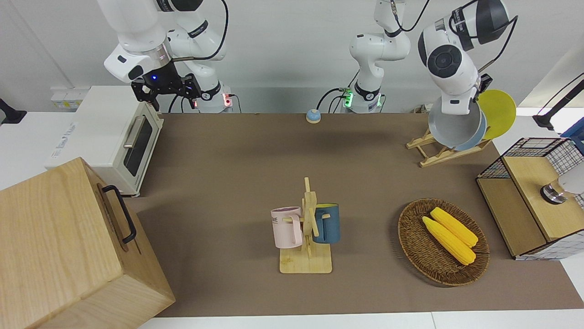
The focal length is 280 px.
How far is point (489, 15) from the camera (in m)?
0.597
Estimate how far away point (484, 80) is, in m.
0.794
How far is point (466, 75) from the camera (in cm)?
64.1
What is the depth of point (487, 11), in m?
0.598
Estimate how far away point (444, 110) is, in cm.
75.8
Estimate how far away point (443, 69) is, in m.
0.627
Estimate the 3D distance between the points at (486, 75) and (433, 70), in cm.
27.7
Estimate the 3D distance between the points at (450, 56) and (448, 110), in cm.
17.9
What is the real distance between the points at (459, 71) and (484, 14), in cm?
12.5
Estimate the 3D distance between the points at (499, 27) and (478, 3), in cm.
7.1
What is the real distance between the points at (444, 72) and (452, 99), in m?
0.142
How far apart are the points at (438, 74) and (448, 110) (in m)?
0.155
